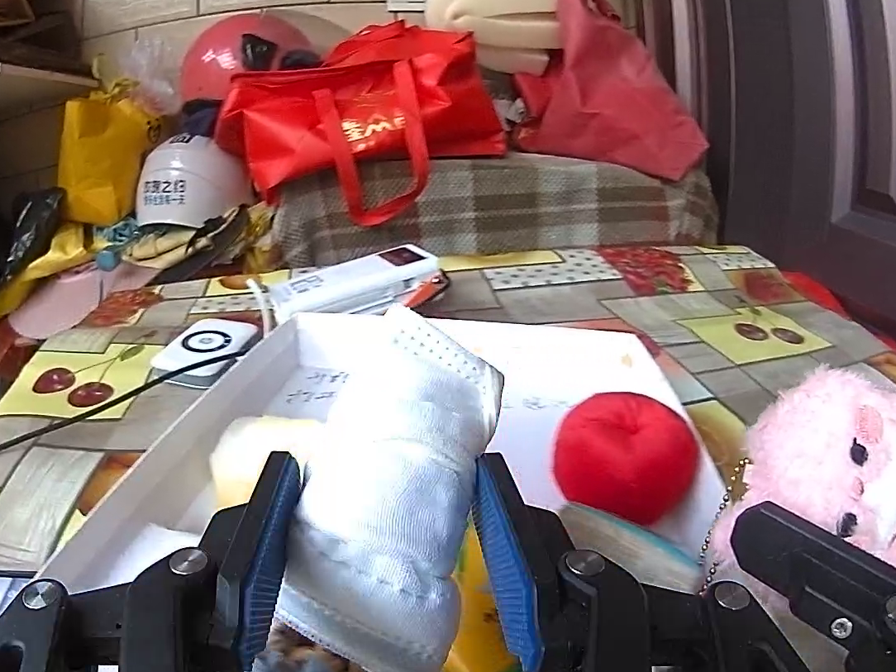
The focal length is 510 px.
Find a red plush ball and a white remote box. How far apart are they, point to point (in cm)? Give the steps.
Red plush ball: at (624, 458), depth ≈ 19.1 cm
White remote box: at (364, 289), depth ≈ 42.3 cm
Difference across the image ≈ 14.8 cm
Depth difference = 42.3 − 19.1 = 23.2 cm
Distance = √(difference across the image² + depth difference²) = √(14.8² + 23.2²) = 27.5 cm
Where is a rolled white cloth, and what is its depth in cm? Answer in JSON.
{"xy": [389, 466], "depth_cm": 10.3}
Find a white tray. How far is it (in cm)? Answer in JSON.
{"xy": [159, 458], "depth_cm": 21.6}
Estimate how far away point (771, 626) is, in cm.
5.3
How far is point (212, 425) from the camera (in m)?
0.26
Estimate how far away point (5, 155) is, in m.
0.81
